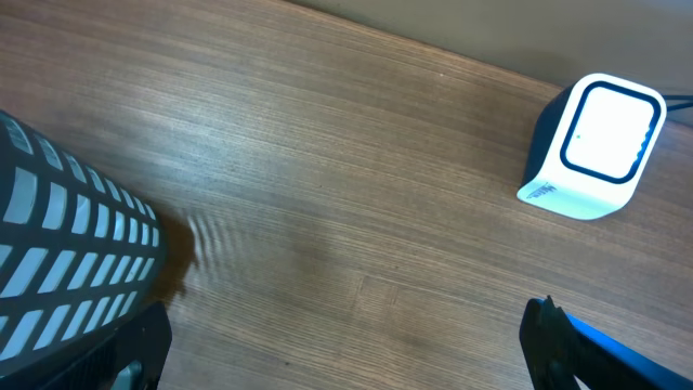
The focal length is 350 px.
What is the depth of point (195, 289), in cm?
35.5
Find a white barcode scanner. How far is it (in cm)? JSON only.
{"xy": [600, 122], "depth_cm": 32.3}
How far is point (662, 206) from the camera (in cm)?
39.0
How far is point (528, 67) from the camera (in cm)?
42.0
